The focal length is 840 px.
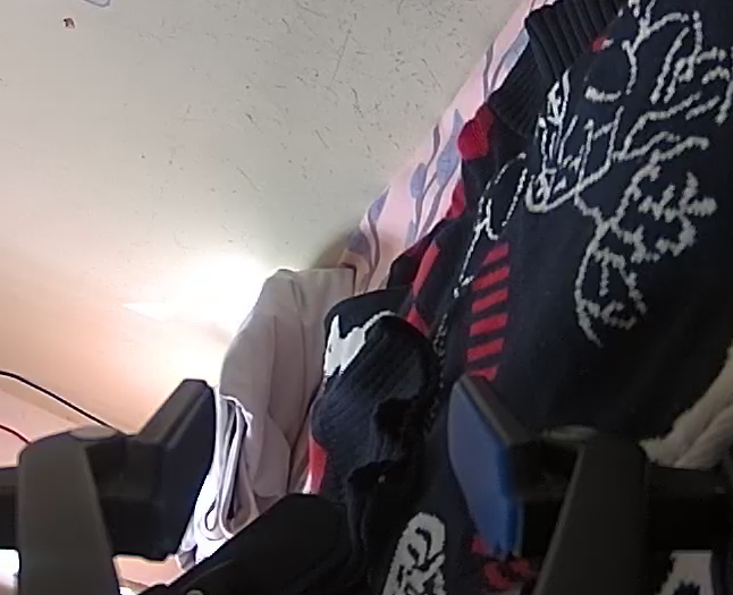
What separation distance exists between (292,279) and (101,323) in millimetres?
238

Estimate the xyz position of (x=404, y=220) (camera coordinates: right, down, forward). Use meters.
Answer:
(0.021, -0.042, 0.460)

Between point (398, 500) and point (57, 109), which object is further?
point (57, 109)

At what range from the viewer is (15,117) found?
505mm

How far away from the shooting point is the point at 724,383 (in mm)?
117

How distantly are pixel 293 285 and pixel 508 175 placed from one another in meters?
0.279

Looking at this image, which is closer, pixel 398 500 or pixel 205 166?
pixel 398 500

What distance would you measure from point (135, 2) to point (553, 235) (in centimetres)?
31.7

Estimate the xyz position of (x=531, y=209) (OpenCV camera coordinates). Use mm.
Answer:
(42, -22, 214)

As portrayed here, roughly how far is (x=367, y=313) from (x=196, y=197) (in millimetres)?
236

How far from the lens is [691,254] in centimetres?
13.0

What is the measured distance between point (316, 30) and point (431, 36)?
0.194ft

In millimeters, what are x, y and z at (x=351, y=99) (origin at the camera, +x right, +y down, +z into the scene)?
(-8, -106, 446)

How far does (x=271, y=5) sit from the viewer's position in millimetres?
404

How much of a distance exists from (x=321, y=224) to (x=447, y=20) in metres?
0.180

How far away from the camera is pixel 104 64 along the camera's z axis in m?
0.456

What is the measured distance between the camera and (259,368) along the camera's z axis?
0.452 m

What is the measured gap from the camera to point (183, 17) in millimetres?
421

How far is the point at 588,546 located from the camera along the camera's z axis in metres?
0.076

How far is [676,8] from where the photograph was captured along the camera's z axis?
0.145m

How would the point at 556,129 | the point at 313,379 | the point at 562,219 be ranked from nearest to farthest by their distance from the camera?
1. the point at 562,219
2. the point at 556,129
3. the point at 313,379

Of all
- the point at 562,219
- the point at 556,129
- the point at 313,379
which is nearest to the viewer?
the point at 562,219

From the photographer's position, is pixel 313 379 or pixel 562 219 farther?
pixel 313 379
